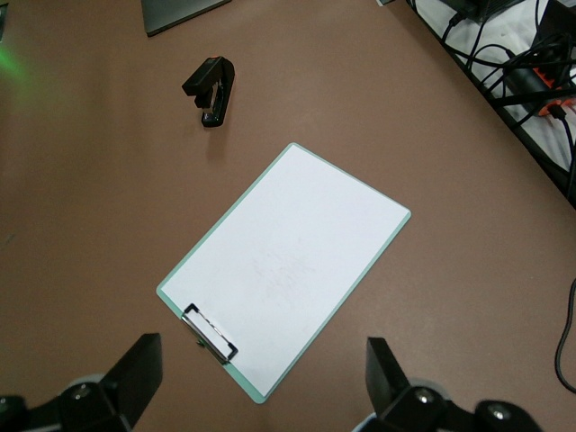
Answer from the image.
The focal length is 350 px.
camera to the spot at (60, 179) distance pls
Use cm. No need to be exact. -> about 65 cm
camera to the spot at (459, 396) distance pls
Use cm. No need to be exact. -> about 37 cm
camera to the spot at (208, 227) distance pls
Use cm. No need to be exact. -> about 53 cm
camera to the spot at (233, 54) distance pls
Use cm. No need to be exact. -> about 69 cm
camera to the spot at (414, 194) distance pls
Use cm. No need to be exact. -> about 48 cm
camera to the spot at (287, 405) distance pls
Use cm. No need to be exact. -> about 40 cm
